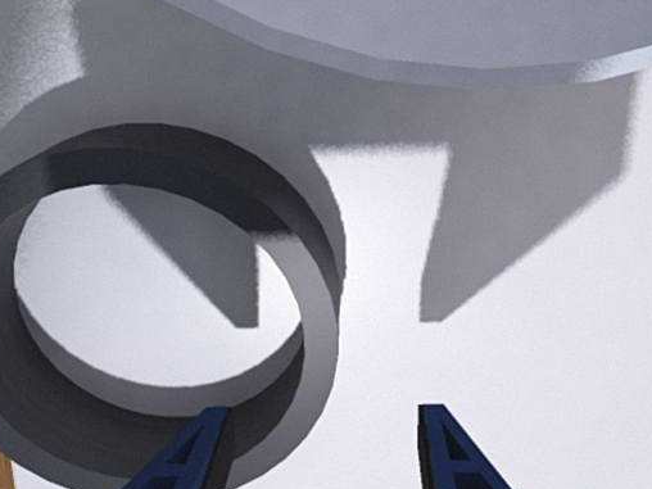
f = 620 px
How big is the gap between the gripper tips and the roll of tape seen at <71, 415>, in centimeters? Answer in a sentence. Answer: Distance from the claw tips to the roll of tape seen at <71, 415> is estimated at 7.1cm.
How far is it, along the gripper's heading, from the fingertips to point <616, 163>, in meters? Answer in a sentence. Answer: Projected onto the approach axis, the distance from the fingertips to point <616, 163> comes to 0.031m.
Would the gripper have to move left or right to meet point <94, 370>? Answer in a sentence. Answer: In the photo, point <94, 370> is found to the left of the gripper.
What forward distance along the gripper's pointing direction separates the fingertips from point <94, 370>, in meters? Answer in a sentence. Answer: Point <94, 370> lies ahead of the gripper tips, along the gripper axis, by 0.030m.
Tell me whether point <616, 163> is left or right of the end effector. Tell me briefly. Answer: Point <616, 163> lies to the gripper's right.
